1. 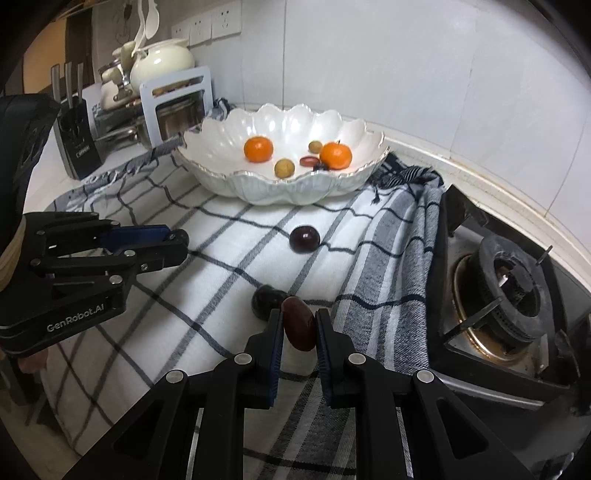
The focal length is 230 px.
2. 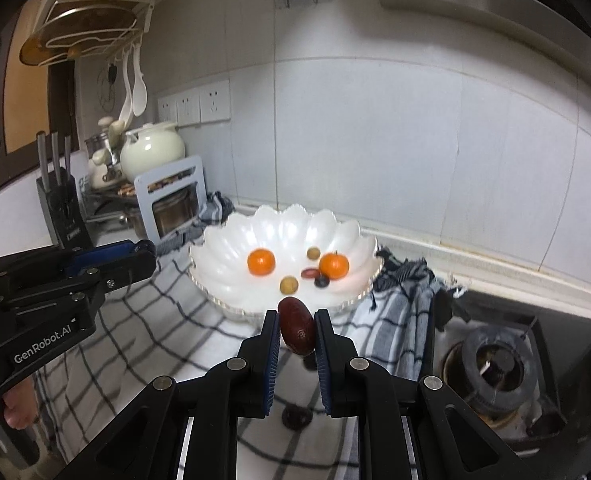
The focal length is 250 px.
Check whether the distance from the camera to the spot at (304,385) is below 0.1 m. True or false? False
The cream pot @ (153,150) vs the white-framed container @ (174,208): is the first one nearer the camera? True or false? True
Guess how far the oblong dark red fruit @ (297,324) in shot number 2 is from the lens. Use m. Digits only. 0.107
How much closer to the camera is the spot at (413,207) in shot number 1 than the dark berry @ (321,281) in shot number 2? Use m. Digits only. 0.098
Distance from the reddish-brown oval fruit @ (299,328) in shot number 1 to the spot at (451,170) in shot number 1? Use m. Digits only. 0.382
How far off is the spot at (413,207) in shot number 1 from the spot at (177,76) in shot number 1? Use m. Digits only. 0.494
